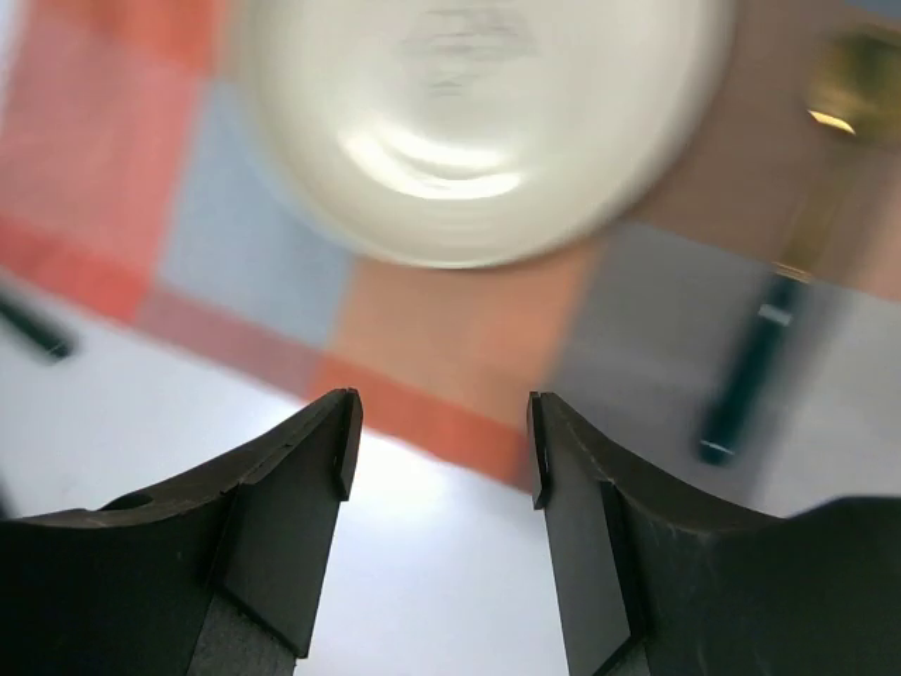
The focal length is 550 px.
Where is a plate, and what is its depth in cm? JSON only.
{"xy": [445, 133], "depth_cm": 24.4}
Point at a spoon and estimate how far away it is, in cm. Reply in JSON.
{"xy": [855, 85], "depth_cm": 21.1}
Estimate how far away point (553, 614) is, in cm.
26.1
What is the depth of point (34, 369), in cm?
30.9
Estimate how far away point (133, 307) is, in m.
0.285
